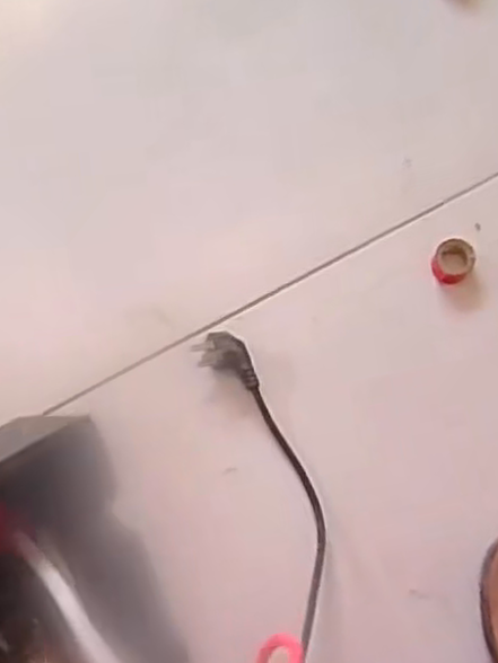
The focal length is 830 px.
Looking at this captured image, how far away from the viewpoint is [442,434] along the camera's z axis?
0.765 metres

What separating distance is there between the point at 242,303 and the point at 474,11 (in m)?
0.460

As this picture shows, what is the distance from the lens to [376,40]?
933 millimetres

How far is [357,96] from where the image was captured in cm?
89.8

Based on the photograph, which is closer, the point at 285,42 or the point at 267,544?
the point at 267,544

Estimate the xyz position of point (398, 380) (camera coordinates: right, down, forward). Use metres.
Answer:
(0.139, 0.046, 0.775)

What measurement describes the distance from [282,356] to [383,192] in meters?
0.210

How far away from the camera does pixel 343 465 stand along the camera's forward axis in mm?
736

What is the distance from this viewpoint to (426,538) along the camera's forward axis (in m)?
0.717

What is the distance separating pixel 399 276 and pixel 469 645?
33.8 centimetres

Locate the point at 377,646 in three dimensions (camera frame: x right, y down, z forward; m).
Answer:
(0.106, 0.259, 0.675)

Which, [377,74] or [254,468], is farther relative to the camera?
[377,74]

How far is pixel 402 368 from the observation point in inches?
30.67

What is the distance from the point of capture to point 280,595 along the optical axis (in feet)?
2.253

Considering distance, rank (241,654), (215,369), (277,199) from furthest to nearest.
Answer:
(277,199)
(215,369)
(241,654)

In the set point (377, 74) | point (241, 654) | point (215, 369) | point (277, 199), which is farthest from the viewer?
point (377, 74)

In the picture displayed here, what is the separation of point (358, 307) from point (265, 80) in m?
0.287

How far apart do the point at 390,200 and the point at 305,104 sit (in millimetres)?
149

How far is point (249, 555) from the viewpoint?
27.51 inches

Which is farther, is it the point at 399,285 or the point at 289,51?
the point at 289,51

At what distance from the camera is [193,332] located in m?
0.748

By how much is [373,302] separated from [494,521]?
8.97 inches

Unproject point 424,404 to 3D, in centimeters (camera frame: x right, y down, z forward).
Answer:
(16.3, 6.8, 77.2)
